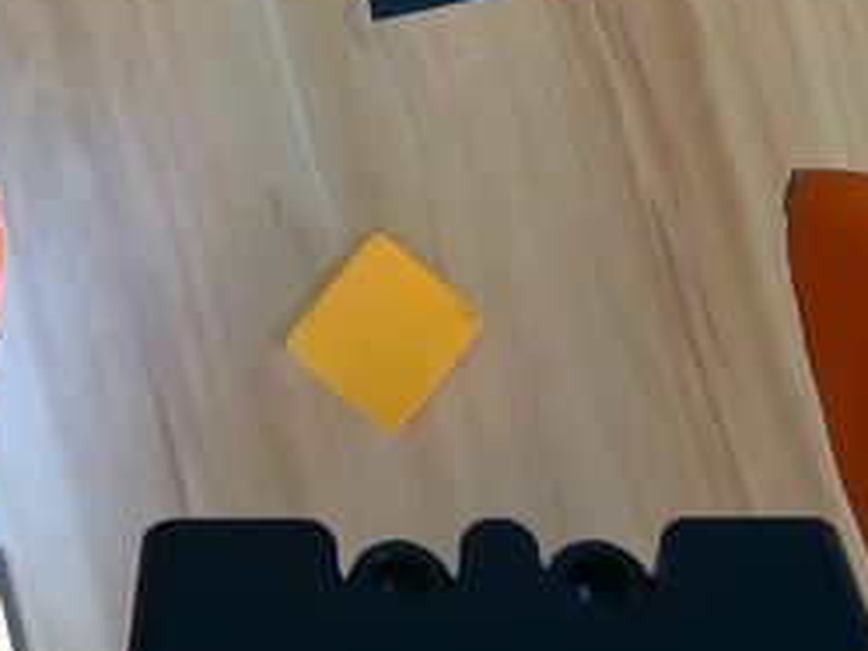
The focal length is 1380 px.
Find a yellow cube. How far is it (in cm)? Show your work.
Position in the image: (386, 327)
Edges: (336, 393), (433, 274)
Span in the image = √((433 − 336)² + (393 − 274)²) = 154 px
True span ≈ 4.3 cm
Distance = focal length × true span ÷ span in the image = 1380 × 4.3 ÷ 154 = 38.5 cm
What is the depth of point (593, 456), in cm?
40.5
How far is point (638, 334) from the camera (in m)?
0.412
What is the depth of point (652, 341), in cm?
41.2
